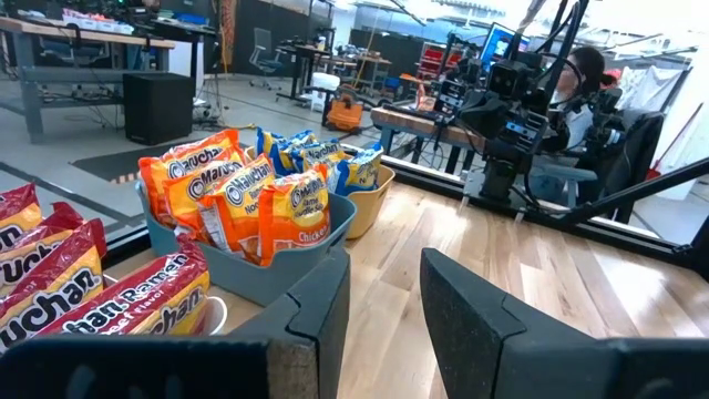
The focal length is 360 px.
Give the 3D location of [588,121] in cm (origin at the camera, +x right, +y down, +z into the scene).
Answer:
(106.5, -37.5, 163.4)

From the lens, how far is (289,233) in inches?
12.79

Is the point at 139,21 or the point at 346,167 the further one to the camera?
the point at 139,21

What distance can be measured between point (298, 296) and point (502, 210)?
0.704 m

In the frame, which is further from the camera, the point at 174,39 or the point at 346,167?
the point at 174,39

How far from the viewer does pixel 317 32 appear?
5.376 meters

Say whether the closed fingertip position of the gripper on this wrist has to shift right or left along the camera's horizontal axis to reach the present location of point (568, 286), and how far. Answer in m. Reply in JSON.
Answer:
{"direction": "right", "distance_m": 0.284}

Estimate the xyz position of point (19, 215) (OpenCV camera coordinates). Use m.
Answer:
(-0.221, 0.008, 0.232)

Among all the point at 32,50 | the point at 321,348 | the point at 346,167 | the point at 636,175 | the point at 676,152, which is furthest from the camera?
the point at 676,152

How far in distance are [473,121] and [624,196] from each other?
0.353 m

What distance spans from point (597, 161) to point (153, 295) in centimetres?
207.0

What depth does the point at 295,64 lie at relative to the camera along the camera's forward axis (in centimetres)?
577.6

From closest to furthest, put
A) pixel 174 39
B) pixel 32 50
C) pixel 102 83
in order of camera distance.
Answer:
1. pixel 32 50
2. pixel 102 83
3. pixel 174 39

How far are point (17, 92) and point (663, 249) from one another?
13.573 feet

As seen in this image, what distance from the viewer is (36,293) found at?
178mm

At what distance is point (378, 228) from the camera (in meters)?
0.546

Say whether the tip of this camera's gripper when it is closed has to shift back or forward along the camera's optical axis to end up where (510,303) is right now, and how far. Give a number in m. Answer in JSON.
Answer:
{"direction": "back", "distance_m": 0.039}

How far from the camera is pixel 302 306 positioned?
0.068 m

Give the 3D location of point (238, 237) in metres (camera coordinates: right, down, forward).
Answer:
(-0.108, 0.032, 0.326)

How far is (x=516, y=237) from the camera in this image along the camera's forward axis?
2.030ft

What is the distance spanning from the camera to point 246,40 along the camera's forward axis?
574.1 cm

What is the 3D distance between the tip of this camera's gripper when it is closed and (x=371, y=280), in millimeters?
316

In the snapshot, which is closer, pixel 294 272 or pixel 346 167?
pixel 294 272

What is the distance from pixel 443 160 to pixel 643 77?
137.91 inches

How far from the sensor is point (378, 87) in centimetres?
548.2

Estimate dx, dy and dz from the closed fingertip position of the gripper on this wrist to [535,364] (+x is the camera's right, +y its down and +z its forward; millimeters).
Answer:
(16, 4, -58)

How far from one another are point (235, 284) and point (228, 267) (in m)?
0.020
